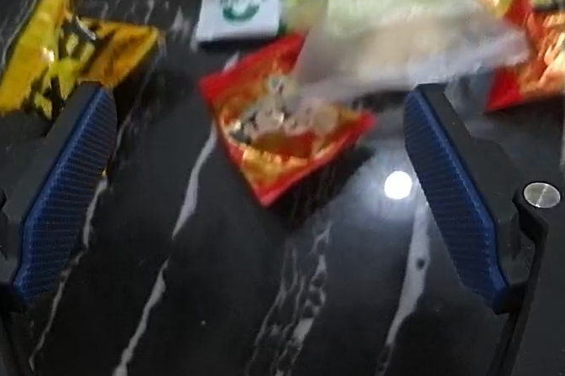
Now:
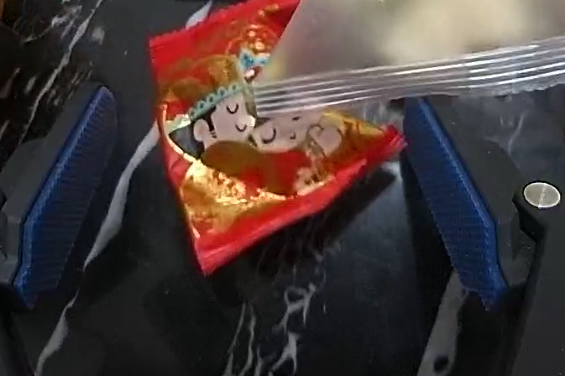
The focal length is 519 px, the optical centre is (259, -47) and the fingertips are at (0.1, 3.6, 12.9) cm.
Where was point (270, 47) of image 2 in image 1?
[287, 73]
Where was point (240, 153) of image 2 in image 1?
[275, 138]
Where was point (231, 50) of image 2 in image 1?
[262, 78]
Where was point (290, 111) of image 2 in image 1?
[304, 108]
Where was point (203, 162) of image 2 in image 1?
[252, 147]
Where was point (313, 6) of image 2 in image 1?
[311, 47]
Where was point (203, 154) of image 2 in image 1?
[252, 143]
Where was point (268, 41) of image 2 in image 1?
[285, 70]
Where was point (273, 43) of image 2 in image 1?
[288, 71]
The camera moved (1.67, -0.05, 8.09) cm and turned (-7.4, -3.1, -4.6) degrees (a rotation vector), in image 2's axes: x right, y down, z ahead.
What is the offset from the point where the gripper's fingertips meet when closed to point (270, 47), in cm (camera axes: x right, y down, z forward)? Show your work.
Same point in image 1: (287, 73)
Lens distortion: too large to triangulate
Estimated depth ≈ 12.5 cm
Right of the camera = (x − centre x) × depth ÷ focal length = (270 − 259) × 12.5 ÷ 519 = 0.3 cm
Down from the camera = (y − centre y) × depth ÷ focal length = (47 − (-47)) × 12.5 ÷ 519 = 2.3 cm
From the fingertips = (right, down, depth) − fingertips = (0.3, 2.3, 12.5) − (0.1, 3.6, 12.9) = (0.2, -1.3, -0.4) cm
Between the fingers? maybe
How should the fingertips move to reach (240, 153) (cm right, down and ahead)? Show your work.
Same point in image 1: (275, 138)
Lens distortion: small
Corrected for the turn = (275, 138) rotated by (7.4, 3.1, 4.6) degrees = (290, 68)
Shift in y = 68 − 153 = -85 px
Pixels from centre = 68 − (-47) = 115 px
Depth = (focal length × move down − pixels from centre × move ahead) ÷ shift = (519 × (-0.05) − 115 × 8.09) ÷ (-85) = (-25.95 − 930.35) ÷ (-85) = -956.3 ÷ (-85) = 11.3 cm
Right of the camera ≈ -0.4 cm
Down from the camera ≈ 4.5 cm
From the fingertips = (right, down, depth) − fingertips = (-0.4, 4.5, 11.3) − (0.1, 3.6, 12.9) = (-0.5, 0.9, -1.6) cm
Between the fingers? yes
